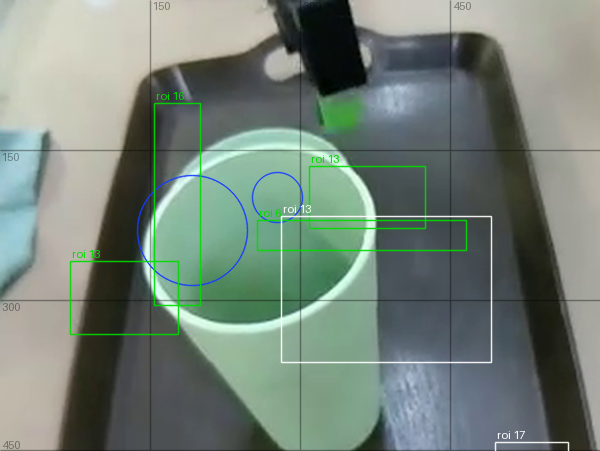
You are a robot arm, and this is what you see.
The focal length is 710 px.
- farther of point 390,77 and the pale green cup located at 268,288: Point 390,77
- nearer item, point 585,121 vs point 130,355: Point 130,355
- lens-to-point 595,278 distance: 41 centimeters
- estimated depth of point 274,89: 56 centimeters
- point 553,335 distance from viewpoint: 37 centimeters
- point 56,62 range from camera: 65 centimeters
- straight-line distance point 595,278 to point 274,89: 29 centimeters
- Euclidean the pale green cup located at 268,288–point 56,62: 42 centimeters
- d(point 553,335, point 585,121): 20 centimeters
